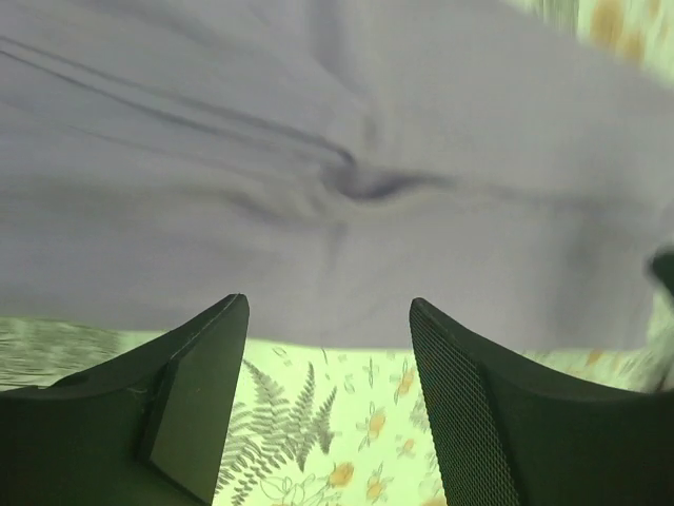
> Point [460, 33] is how far from the camera? Measure in cm. Use a full sentence.
Point [460, 33] sits 24 centimeters from the camera.
> Point [570, 78] is how far from the camera? Measure in cm. Use a full sentence.
Point [570, 78] sits 29 centimeters from the camera.
> Point [276, 120] is how far from the camera? Measure in cm. Use a full sentence.
Point [276, 120] sits 20 centimeters from the camera.
> Point [558, 358] is how far from the camera? Measure in cm. Use a full sentence.
Point [558, 358] sits 37 centimeters from the camera.
> Point [300, 373] is how far from the camera? Measure in cm. Use a full sentence.
Point [300, 373] sits 25 centimeters from the camera.
> Point [608, 328] is how far from the camera? Measure in cm. Use a full sentence.
Point [608, 328] sits 39 centimeters from the camera.
> depth from camera for point [492, 49]
Measure in cm. Use a full sentence.
The z-distance from the camera to point [492, 49] is 25 centimeters.
> Estimate how far point [558, 358] lies from point [300, 373] in the physical scene. Measure in cm. Use a full sentence.
As the crow flies, point [300, 373] to point [558, 358] is 26 centimeters.
